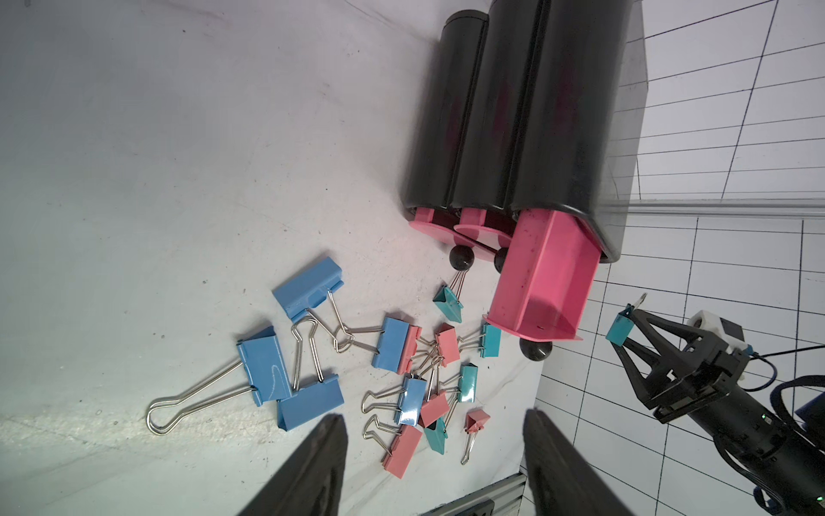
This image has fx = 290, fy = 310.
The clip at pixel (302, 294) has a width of 3.0 cm.
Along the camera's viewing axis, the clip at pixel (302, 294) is 22.6 cm out.
